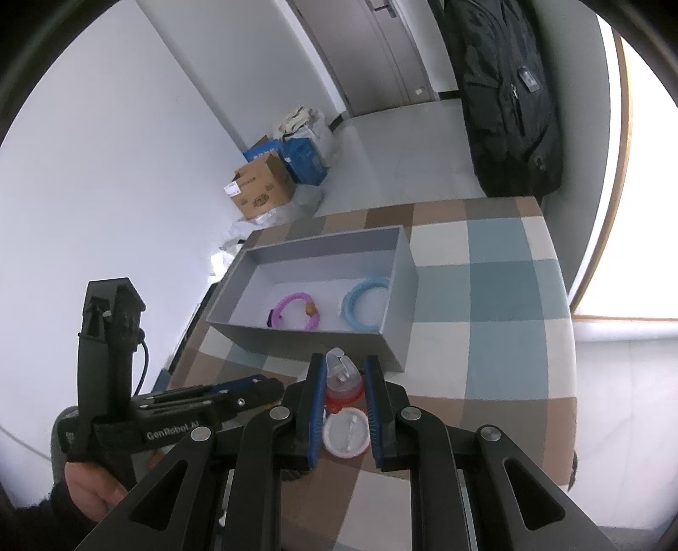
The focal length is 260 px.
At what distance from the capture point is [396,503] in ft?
0.434

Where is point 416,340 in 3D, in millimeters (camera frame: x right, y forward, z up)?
(57, 205, -37)

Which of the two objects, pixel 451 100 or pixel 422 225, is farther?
pixel 451 100

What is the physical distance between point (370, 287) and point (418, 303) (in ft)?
0.167

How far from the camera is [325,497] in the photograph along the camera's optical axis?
0.497 feet

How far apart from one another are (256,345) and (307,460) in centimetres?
19.3

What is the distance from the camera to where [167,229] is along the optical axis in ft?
2.940

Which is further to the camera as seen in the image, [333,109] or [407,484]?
[333,109]

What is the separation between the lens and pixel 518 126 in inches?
10.56

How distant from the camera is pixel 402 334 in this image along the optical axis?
7.38 inches

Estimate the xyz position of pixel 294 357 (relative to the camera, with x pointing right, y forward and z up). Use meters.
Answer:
(-0.048, 0.235, -0.059)

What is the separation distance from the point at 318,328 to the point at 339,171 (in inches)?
54.92

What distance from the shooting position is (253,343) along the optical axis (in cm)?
23.6

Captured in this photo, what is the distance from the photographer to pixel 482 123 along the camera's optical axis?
31.4 centimetres

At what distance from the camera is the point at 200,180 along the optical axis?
1.004 metres

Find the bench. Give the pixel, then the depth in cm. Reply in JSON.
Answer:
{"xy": [500, 348], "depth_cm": 16.9}

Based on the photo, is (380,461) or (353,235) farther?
(353,235)

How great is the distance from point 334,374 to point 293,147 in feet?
4.535
